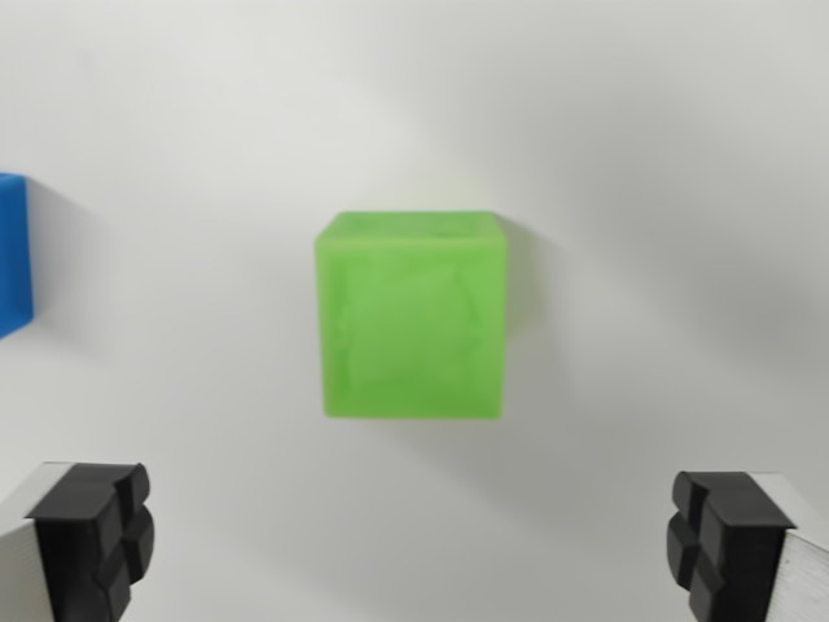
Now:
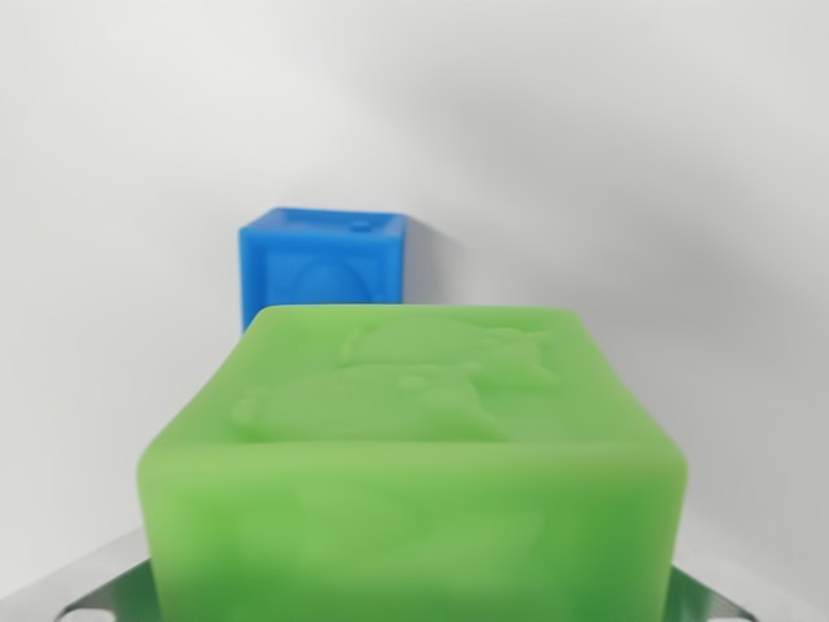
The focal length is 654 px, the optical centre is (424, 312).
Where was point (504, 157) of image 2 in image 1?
[137, 114]
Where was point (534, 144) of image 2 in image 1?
[171, 101]
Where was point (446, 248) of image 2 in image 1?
[76, 219]
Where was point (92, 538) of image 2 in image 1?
out of view
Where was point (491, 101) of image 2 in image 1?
[115, 45]
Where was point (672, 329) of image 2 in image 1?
hidden
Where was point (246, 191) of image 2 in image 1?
out of view
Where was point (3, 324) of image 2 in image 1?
out of view
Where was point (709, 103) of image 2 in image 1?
[375, 67]
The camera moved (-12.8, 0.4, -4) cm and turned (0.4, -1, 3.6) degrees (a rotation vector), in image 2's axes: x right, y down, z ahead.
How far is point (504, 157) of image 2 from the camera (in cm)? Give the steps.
In image 1: (137, 114)
Lens distortion: small
With the camera's turn undone = (137, 114) rotated by (-0.4, 1, -3.6) degrees = (139, 138)
Shift in x = 139 - 504 = -365 px
Pixels from centre = 139 - 424 = -285 px
Depth = (focal length * move right - pixels from centre * move ahead) / shift = (654 * (-12.8) - (-285) * (-4)) / (-365) = (-8371.2 - 1140) / (-365) = -9511.2 / (-365) = 26.1 cm
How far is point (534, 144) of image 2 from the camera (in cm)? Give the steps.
In image 1: (171, 101)
Lens distortion: small
With the camera's turn undone = (171, 101) rotated by (-0.4, 1, -3.6) degrees = (172, 123)
Shift in x = 172 - 534 = -362 px
Pixels from centre = 172 - 424 = -252 px
Depth = (focal length * move right - pixels from centre * move ahead) / shift = (654 * (-12.8) - (-252) * (-4)) / (-362) = (-8371.2 - 1008) / (-362) = -9379.2 / (-362) = 25.9 cm
